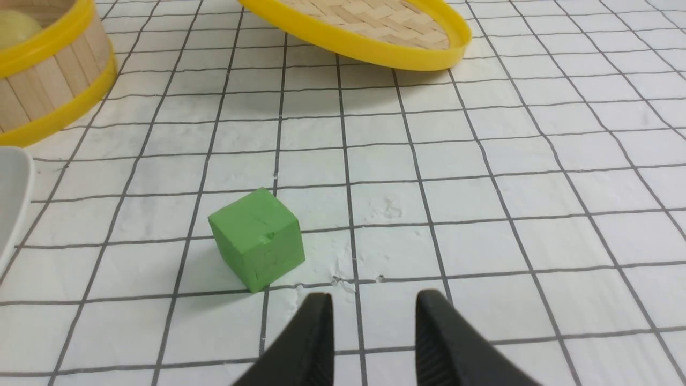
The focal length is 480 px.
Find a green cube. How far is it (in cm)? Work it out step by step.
Location: (255, 225)
Opposite edges: (238, 200), (281, 276)
Span in pixels = sqrt((281 - 238)^2 + (276 - 200)^2) = 87 px
True span ≈ 4.7 cm
Distance from the camera = focal length * true span / span in pixels = 480 * 4.7 / 87 = 25.9 cm
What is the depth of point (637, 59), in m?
0.439
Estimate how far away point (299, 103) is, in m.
0.399
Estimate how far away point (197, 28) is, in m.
0.500
